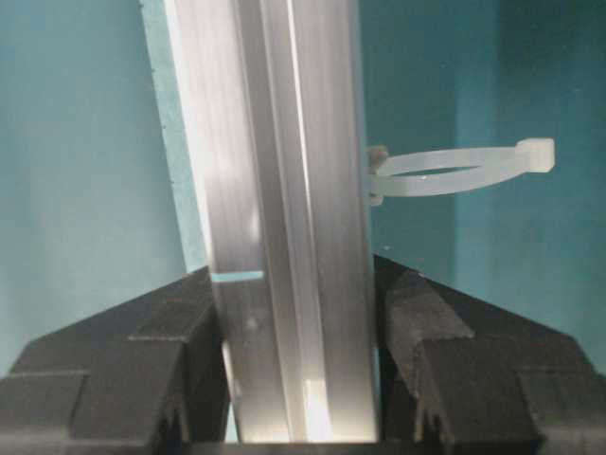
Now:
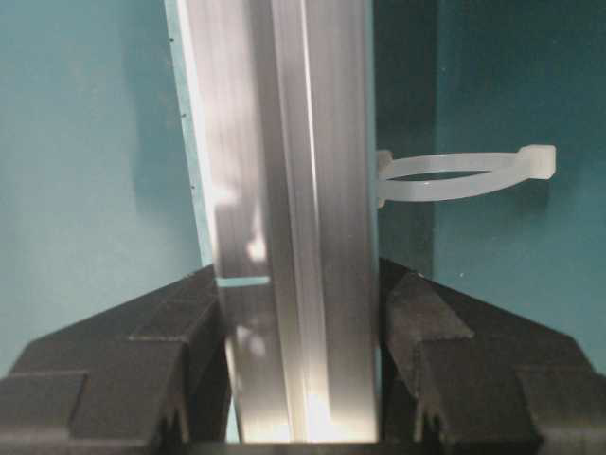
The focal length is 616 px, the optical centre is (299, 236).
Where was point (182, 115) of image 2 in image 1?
[162, 126]
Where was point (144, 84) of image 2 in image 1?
[133, 104]
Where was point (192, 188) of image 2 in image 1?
[172, 181]
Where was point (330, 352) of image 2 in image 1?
moved
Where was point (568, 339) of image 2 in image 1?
on the gripper
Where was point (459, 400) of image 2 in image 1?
on the gripper
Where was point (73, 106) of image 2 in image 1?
[80, 121]
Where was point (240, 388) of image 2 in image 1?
moved
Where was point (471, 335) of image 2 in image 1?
on the gripper
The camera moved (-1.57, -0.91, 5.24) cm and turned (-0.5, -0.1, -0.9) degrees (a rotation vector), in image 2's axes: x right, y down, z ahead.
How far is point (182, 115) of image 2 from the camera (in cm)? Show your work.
In image 1: (162, 126)
Lens distortion: small
Corrected for the turn = (162, 126) rotated by (0.5, 0.1, 0.9) degrees = (165, 118)
Shift in x = 165 − 182 = -17 px
Pixels from centre = 165 − 299 = -134 px
Depth = (focal length × move right − pixels from centre × move ahead) / shift = (616 × (-1.57) − (-134) × 5.24) / (-17) = (-967.12 − (-702.16)) / (-17) = -264.96 / (-17) = 15.6 cm
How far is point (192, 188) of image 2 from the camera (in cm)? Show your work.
In image 1: (172, 181)
Lens distortion: small
Corrected for the turn = (172, 181) rotated by (0.5, 0.1, 0.9) degrees = (174, 174)
Shift in x = 174 − 192 = -18 px
Pixels from centre = 174 − 299 = -125 px
Depth = (focal length × move right − pixels from centre × move ahead) / shift = (616 × (-1.57) − (-125) × 5.24) / (-18) = (-967.12 − (-655)) / (-18) = -312.12 / (-18) = 17.3 cm
